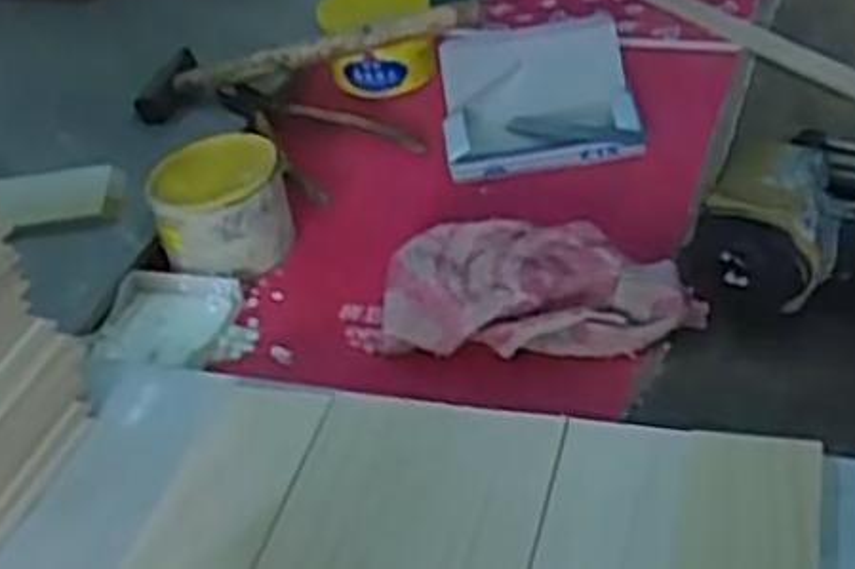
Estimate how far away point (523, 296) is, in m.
0.635
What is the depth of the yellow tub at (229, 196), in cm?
72.9
